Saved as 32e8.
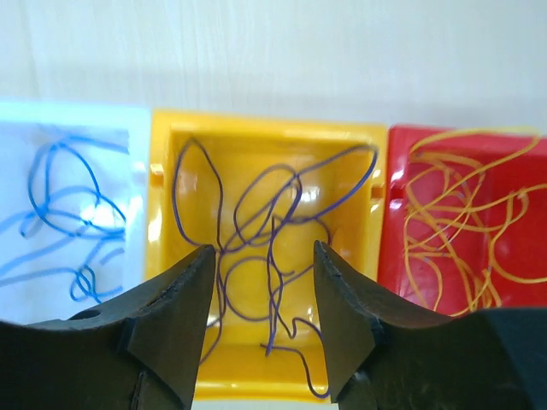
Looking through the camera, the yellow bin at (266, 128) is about 17.2cm away.
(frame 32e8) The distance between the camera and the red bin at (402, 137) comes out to 17.4cm.
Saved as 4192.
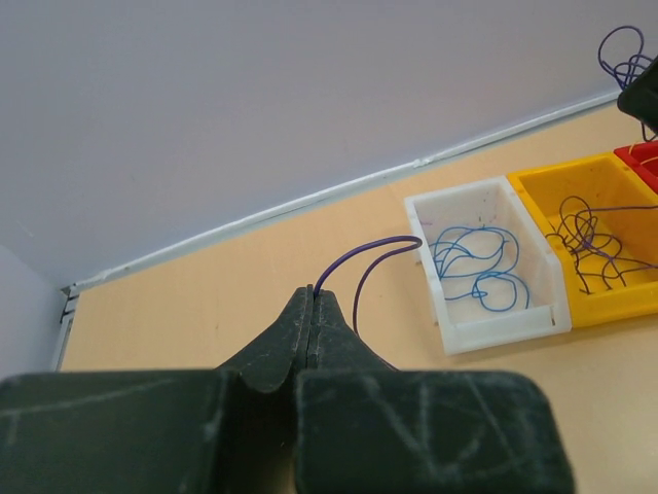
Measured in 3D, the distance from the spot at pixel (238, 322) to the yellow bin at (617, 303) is 41.0cm.
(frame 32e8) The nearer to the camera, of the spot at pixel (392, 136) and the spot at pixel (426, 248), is the spot at pixel (392, 136).
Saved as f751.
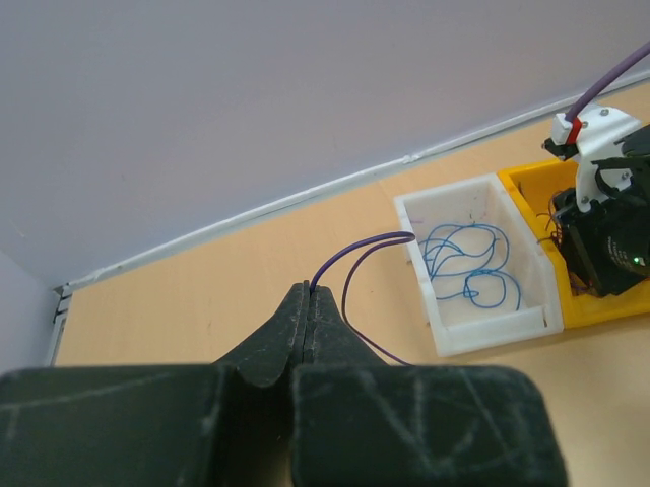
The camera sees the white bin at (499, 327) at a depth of 37.8cm.
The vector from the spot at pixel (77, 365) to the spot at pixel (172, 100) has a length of 36.3cm.
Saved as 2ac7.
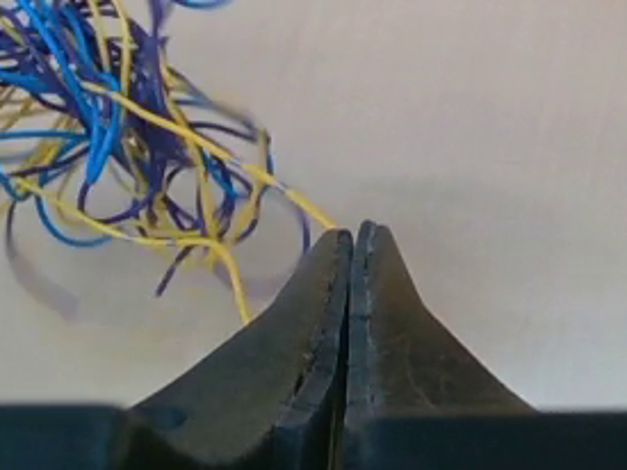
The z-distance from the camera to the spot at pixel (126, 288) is 37.4cm.
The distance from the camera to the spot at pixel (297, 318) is 10.5cm.
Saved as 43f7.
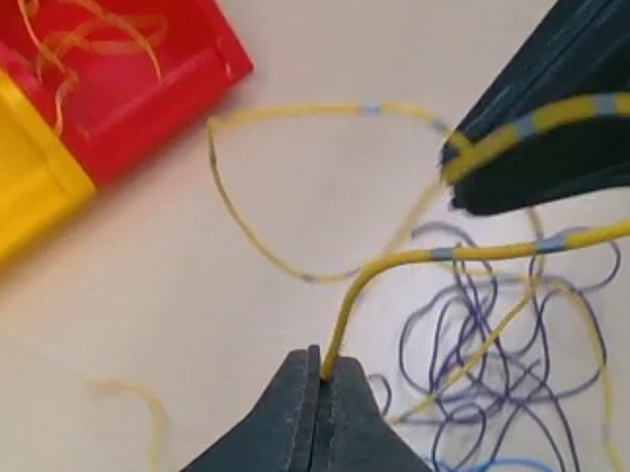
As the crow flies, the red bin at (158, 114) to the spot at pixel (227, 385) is 16.5cm.
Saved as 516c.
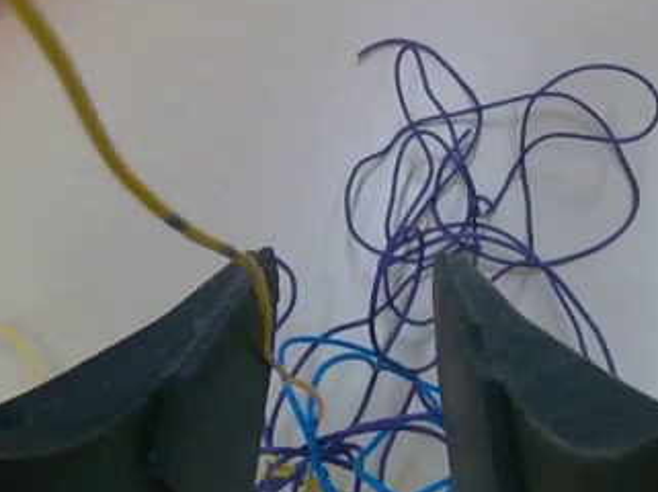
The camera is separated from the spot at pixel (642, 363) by 28.9cm.
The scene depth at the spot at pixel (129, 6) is 35.8cm.
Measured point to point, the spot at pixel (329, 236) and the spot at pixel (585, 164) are 10.6cm apart.
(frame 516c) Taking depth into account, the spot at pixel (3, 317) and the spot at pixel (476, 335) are 26.0cm apart.
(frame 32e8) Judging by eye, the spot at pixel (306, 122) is 17.4cm from the camera.
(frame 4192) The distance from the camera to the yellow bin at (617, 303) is 37.0cm.
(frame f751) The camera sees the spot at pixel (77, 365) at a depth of 51.2cm.
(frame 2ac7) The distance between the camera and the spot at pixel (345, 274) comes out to 12.1cm.
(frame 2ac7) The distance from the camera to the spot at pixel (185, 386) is 8.8cm.
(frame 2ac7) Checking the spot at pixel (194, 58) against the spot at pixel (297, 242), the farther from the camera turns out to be the spot at pixel (194, 58).
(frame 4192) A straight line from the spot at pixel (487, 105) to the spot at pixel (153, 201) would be 52.7cm long.
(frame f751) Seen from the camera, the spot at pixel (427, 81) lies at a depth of 56.6cm.
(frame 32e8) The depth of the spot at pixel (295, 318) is 25.5cm.
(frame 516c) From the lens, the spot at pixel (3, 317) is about 31.8cm away.
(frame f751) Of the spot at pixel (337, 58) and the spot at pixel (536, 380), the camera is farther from the spot at pixel (337, 58).
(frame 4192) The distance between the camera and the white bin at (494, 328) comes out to 38.4cm.
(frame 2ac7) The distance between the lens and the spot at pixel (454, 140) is 32.7cm.
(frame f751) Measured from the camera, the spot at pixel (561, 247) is 36.7cm away.
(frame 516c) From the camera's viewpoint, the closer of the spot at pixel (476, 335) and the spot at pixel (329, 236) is the spot at pixel (476, 335).
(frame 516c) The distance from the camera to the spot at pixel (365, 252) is 31.2cm.
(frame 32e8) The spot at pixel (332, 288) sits 9.8cm from the camera.
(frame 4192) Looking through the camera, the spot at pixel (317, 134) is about 58.3cm away.
